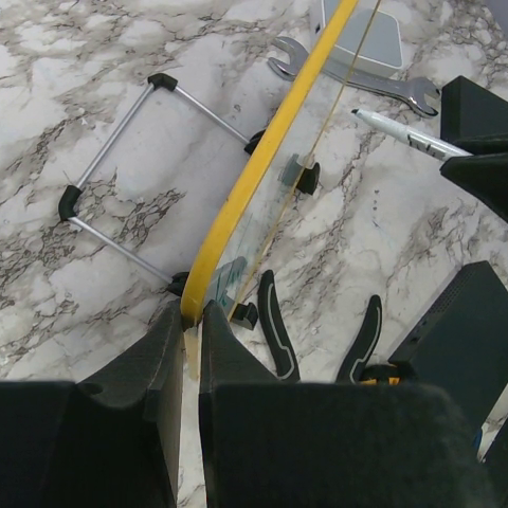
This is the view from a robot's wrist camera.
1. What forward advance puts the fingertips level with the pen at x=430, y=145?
12.2 cm
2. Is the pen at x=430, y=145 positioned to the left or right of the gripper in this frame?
Right
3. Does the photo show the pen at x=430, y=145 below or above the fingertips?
Above
